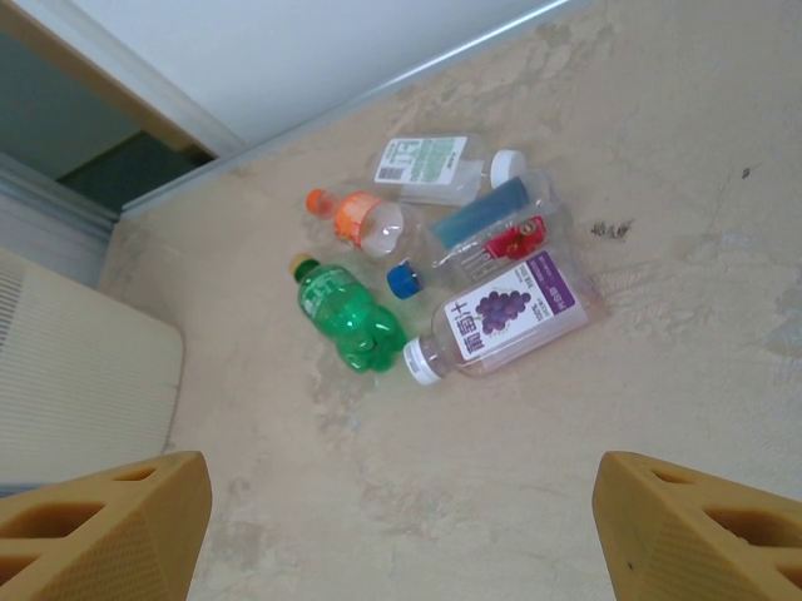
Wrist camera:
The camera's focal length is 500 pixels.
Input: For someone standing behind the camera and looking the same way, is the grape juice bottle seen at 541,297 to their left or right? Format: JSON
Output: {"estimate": "right"}
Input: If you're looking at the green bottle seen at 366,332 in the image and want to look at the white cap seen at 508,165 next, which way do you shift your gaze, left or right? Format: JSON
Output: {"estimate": "right"}
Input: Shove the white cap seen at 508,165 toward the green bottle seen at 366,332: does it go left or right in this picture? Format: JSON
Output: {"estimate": "left"}
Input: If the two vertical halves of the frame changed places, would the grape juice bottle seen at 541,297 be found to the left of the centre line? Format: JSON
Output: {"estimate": "yes"}
